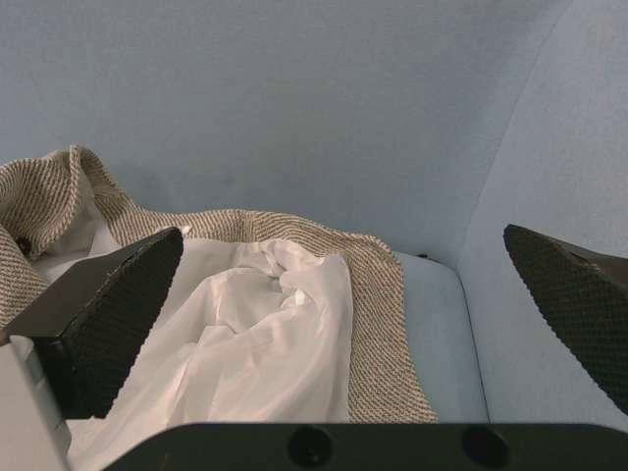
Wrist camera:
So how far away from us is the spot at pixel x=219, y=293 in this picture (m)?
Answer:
0.324
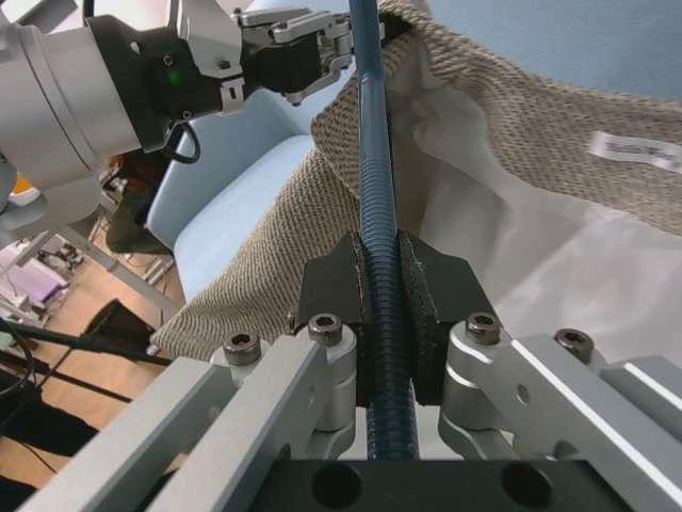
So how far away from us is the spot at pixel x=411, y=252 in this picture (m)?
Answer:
0.142
